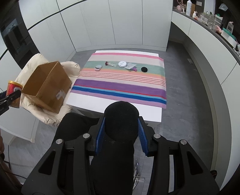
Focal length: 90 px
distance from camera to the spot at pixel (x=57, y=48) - 1349mm
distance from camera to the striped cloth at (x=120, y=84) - 553mm
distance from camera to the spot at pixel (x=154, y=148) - 65mm
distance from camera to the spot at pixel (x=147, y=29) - 1186mm
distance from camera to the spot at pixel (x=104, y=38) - 1442mm
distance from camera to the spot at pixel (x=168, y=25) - 1010mm
